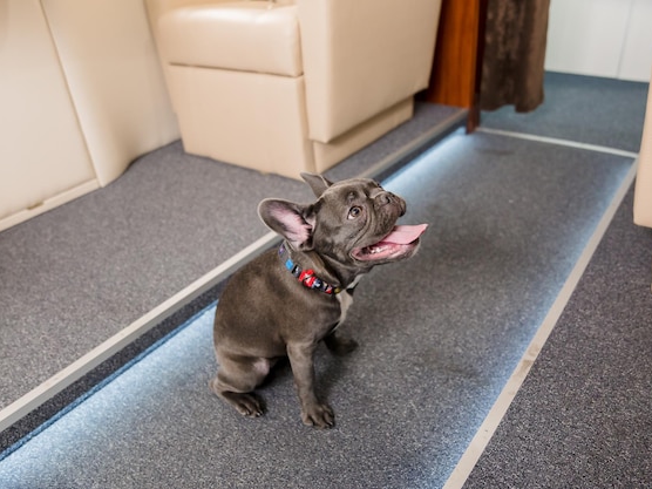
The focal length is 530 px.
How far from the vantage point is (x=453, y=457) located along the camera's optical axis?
108 cm

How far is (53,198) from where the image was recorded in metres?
1.96

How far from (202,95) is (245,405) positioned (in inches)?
51.1

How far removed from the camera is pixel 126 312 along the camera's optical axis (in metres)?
1.41

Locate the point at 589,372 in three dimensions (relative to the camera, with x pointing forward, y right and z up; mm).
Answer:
(1163, 585, -284)

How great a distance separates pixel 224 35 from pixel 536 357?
142 cm

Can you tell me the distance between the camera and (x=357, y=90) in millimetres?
1879

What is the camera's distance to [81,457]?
116 cm

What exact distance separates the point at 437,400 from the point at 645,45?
2678 millimetres

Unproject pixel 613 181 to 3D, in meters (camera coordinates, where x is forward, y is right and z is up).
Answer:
(2.03, 1.12, 0.25)

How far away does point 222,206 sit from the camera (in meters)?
1.86

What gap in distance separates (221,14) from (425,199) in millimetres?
986

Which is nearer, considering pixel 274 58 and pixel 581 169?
pixel 274 58

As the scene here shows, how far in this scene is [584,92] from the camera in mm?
2957

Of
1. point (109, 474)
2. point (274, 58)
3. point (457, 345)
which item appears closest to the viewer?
point (109, 474)

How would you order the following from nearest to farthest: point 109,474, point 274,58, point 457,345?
point 109,474, point 457,345, point 274,58

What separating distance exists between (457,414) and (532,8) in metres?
1.70

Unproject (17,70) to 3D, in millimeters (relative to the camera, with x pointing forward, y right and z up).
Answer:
(1770, -1012, 569)

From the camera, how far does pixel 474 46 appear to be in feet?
7.55

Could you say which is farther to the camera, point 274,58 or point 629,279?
point 274,58

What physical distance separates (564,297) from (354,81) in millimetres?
997

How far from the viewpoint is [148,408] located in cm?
126

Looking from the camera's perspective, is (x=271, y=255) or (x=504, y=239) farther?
(x=504, y=239)
